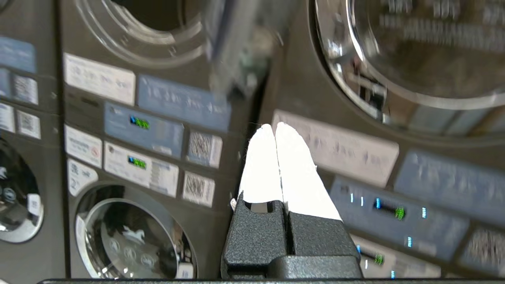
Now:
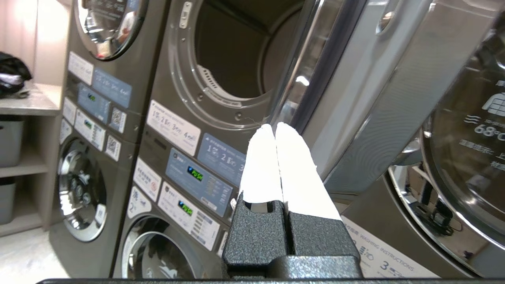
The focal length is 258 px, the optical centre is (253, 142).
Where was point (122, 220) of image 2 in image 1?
[65, 202]
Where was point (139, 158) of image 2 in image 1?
[68, 127]
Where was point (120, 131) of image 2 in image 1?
[34, 102]
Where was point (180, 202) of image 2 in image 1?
[129, 158]
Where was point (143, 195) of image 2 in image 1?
[84, 165]
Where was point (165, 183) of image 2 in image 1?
[107, 143]
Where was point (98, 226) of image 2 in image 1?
[34, 220]
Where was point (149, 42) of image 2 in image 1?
out of view
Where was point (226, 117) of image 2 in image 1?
[160, 55]
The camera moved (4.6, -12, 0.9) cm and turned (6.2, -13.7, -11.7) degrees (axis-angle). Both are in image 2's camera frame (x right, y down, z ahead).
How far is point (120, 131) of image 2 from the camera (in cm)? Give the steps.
Match in image 1: (34, 102)
Lens distortion: small
Corrected for the turn = (34, 102) rotated by (-6.2, 13.7, 11.7) degrees = (133, 103)
Shift in y = 103 - 131 = -28 px
Pixels from centre = 103 - 142 = -39 px
Depth = (focal length * move down - pixels from centre * move ahead) / shift = (258 * (-12) - (-39) * 0.9) / (-28) = (-3096 - (-35.1)) / (-28) = -3060.9 / (-28) = 109.3 cm
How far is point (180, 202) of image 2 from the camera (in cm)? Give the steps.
Match in image 1: (129, 158)
Lens distortion: small
Corrected for the turn = (129, 158) rotated by (-6.2, 13.7, 11.7) degrees = (194, 166)
Shift in y = 166 - 202 = -36 px
Pixels from centre = 166 - 142 = 24 px
Depth = (focal length * move down - pixels from centre * move ahead) / shift = (258 * (-12) - 24 * 0.9) / (-36) = (-3096 - 21.6) / (-36) = -3117.6 / (-36) = 86.6 cm
